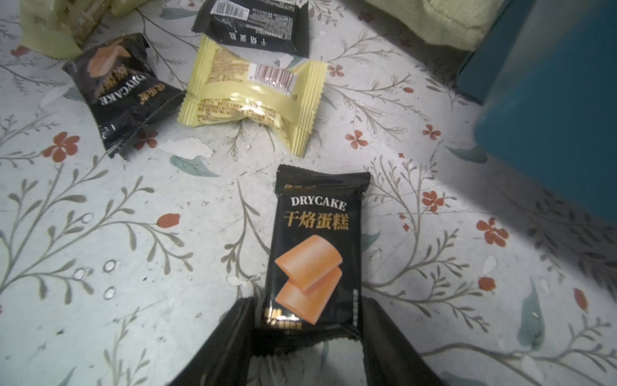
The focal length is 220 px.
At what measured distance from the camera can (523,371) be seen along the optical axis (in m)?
0.098

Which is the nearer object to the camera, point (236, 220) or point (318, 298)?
point (318, 298)

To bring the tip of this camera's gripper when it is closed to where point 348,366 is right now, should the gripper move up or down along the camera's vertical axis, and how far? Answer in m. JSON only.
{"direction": "down", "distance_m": 0.022}

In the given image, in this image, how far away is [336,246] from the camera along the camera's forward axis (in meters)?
0.097

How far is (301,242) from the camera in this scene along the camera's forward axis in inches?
3.80

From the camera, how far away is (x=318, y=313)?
8.7 centimetres

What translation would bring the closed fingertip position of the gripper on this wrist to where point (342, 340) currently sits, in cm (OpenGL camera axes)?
(1.6, -1.3, -0.2)

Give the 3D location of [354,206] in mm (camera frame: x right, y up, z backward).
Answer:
(24, -8, -106)

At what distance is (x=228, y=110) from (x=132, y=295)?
0.318 ft

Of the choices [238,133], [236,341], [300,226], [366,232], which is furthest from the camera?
[238,133]

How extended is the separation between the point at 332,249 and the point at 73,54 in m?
0.221

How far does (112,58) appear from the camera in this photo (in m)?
0.130

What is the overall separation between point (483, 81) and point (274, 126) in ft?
0.491

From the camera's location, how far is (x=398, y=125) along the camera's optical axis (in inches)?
6.01

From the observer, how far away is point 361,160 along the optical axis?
0.455ft

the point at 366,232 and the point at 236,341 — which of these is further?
the point at 366,232

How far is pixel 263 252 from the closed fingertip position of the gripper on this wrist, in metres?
0.034

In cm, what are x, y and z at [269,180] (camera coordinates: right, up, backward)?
(-2.2, 0.5, -12.8)

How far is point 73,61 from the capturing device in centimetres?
13.6

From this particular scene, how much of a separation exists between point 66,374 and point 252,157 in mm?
119

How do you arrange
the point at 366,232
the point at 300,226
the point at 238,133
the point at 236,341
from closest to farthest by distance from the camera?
the point at 236,341, the point at 300,226, the point at 366,232, the point at 238,133

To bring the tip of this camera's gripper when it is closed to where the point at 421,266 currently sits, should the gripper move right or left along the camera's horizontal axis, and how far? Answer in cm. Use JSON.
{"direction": "right", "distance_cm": 6.1}

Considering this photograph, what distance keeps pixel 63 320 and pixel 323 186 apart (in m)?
0.128

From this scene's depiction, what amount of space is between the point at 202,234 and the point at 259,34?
14.3 cm

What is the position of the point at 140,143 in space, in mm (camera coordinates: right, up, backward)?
(-101, 26, -132)

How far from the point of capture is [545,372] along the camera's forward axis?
98mm

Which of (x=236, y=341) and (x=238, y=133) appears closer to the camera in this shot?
(x=236, y=341)
